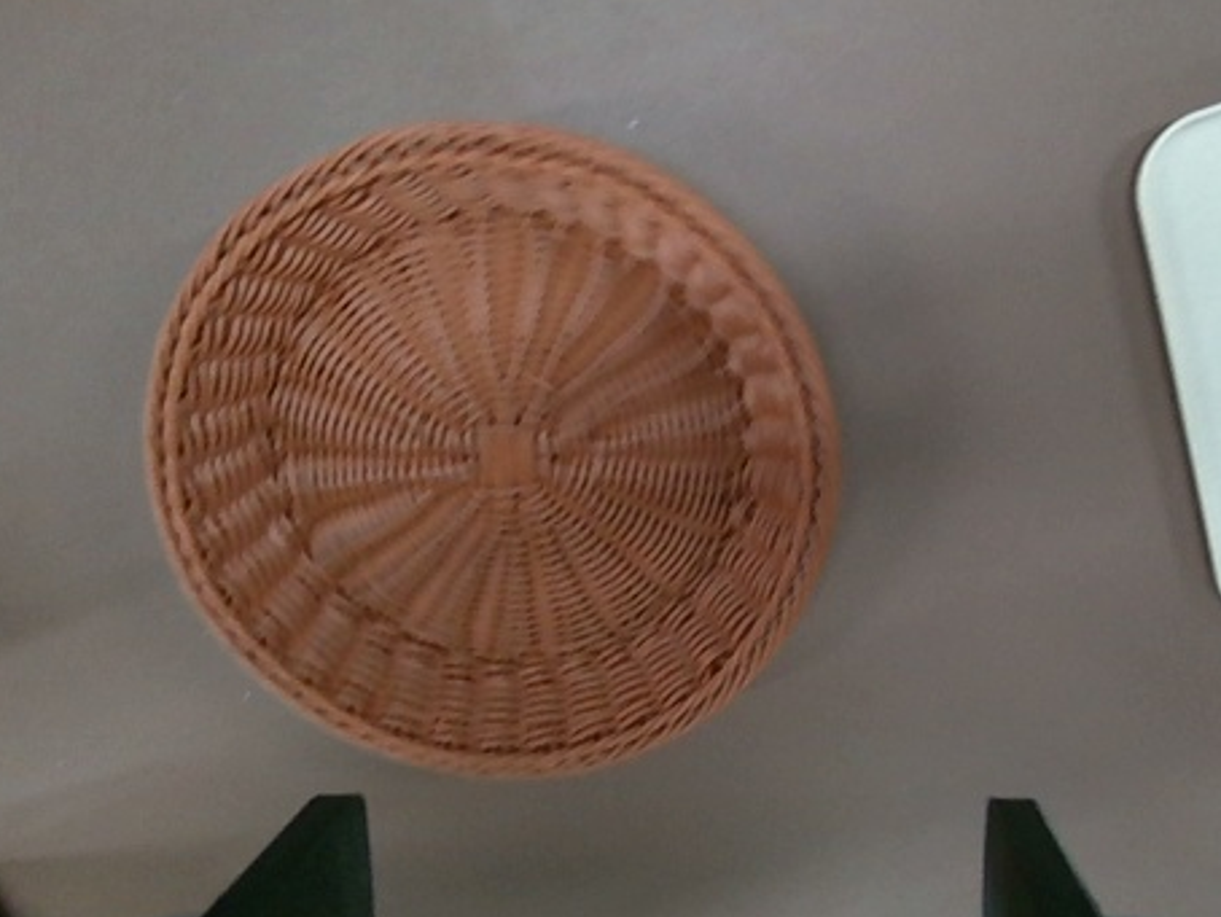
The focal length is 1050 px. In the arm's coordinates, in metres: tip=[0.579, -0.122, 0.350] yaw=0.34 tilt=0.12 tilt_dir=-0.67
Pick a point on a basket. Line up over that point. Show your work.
Basket: at (493, 453)
Spot straight below the gripper: (685, 403)
Error right in the image: about -0.090 m
Error up in the image: about -0.021 m
Image right, in the arm's axes = (cos(yaw), sin(yaw)) = (cos(0.34), sin(0.34)) = (0.943, 0.333)
Image up, in the arm's axes = (-sin(yaw), cos(yaw)) = (-0.333, 0.943)
Move = error right * image right + error up * image up = -0.090 * (0.943, 0.333) + (-0.021) * (-0.333, 0.943) = (-0.078, -0.050) m
Target = tip + move = (0.579, -0.122) + (-0.078, -0.050) = (0.501, -0.172) m
Length of the move = sqrt((-0.078)^2 + (-0.050)^2) = 0.093 m
Already lined up (within 0.02 m)? 0.093 >= 0.02, so no
